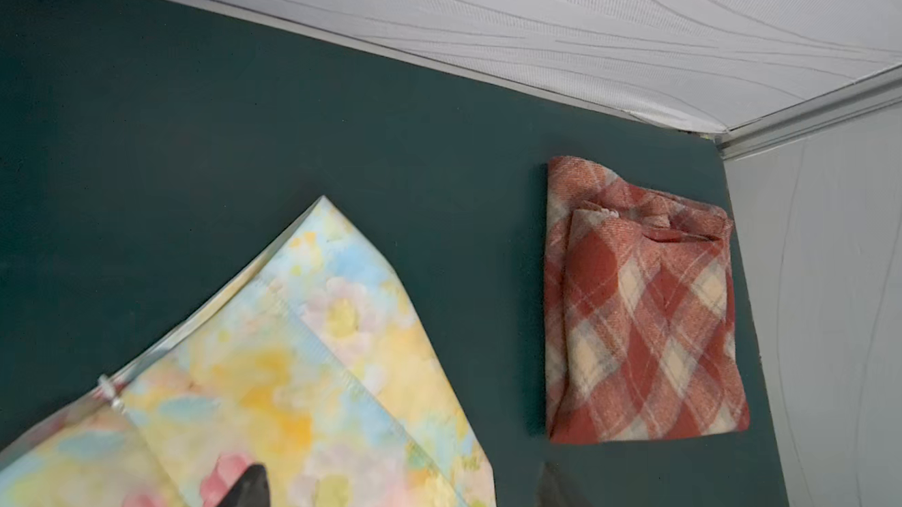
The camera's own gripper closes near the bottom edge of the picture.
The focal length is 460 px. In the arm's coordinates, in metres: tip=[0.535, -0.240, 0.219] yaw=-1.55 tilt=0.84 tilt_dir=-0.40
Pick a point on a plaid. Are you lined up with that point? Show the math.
Plaid: pixel (642, 378)
Going straight down, the gripper lands at: (256, 424)
Gap right in the picture ≈ 0.291 m
Gap up in the picture ≈ 0.022 m
Picture right, in the arm's axes = (cos(yaw), sin(yaw)) = (cos(-1.55), sin(-1.55)) = (0.021, -1.000)
Picture up, in the arm's axes = (-sin(yaw), cos(yaw)) = (1.000, 0.021)
Move = gap right * picture right + gap up * picture up = 0.291 * (0.021, -1.000) + 0.022 * (1.000, 0.021) = (0.028, -0.291) m
New position = tip + move = (0.535, -0.240) + (0.028, -0.291) = (0.563, -0.531) m
Length of the move = sqrt(0.028^2 + (-0.291)^2) = 0.292 m
Lined up (within 0.02 m)? 0.292 >= 0.02, so no
